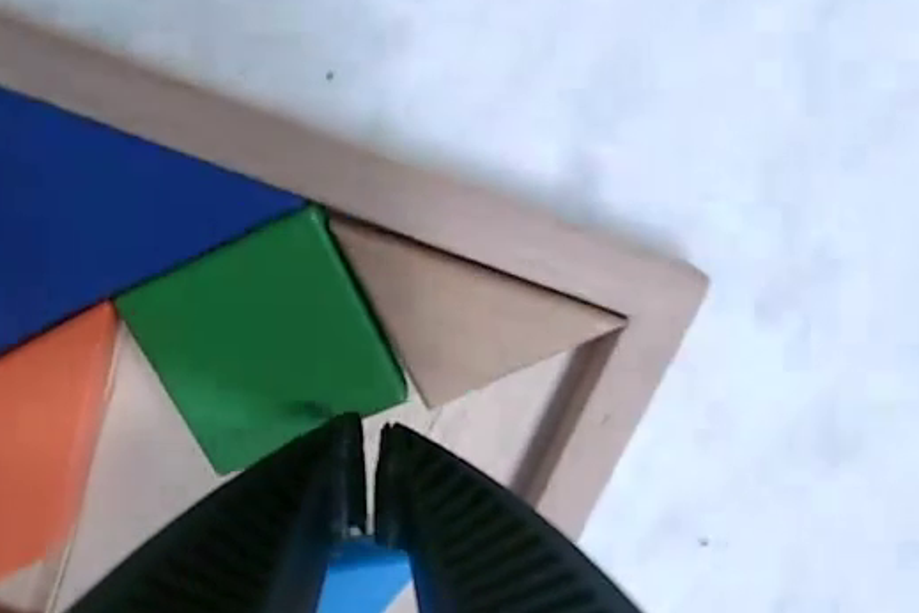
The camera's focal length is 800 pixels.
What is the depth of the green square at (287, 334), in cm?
13.2
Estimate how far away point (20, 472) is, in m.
0.14
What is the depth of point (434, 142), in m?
0.12
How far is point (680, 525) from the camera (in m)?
0.15
